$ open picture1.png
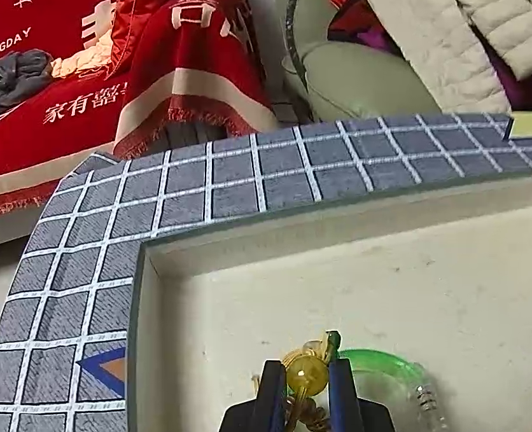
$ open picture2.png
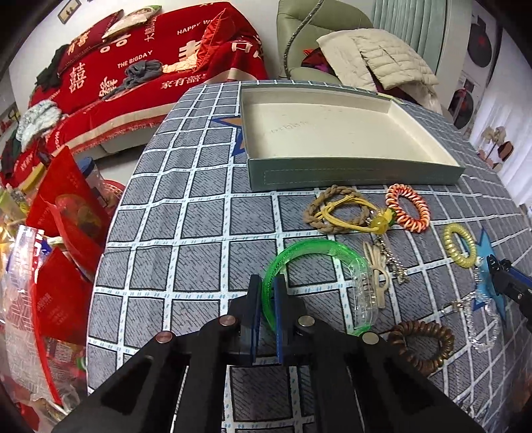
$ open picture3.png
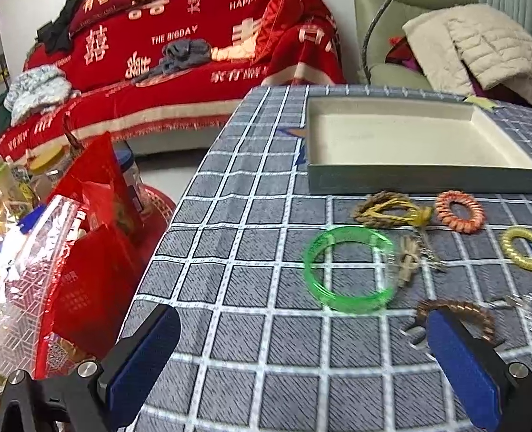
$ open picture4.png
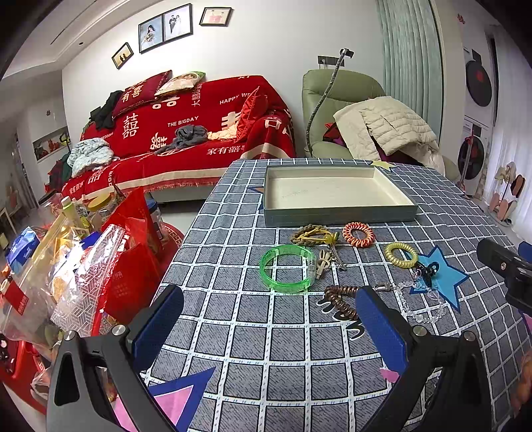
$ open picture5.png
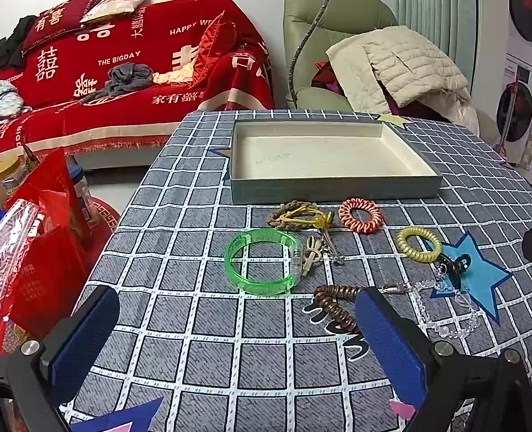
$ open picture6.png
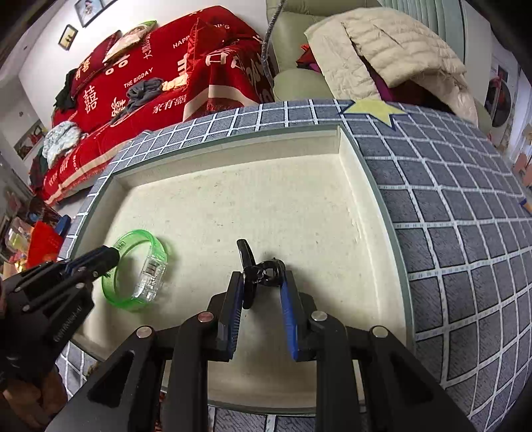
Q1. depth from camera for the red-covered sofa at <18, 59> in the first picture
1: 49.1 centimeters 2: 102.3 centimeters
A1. 2

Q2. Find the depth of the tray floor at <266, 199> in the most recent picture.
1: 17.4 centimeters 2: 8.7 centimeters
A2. 1

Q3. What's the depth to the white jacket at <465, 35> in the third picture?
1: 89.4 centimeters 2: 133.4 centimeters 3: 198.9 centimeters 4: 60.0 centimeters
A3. 4

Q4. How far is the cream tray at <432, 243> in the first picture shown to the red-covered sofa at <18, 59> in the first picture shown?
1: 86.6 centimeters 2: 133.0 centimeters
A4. 2

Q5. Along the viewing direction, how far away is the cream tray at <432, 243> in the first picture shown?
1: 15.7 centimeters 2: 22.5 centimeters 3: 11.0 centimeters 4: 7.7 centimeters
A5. 2

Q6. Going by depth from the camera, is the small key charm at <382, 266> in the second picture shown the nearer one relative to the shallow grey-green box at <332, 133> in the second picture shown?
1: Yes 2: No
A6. 1

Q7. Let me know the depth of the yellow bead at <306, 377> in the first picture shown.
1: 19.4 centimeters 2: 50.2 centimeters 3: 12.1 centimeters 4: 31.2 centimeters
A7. 3

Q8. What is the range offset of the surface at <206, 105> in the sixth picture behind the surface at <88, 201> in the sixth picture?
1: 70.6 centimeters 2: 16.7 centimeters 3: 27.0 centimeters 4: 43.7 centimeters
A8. 4

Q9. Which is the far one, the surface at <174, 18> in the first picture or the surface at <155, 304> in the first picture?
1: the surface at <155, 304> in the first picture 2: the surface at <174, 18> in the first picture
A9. 2

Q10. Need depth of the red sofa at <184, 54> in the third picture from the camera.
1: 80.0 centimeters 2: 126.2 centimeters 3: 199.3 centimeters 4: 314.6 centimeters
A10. 2

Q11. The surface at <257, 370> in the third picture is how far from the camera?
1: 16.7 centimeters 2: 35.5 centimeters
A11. 1

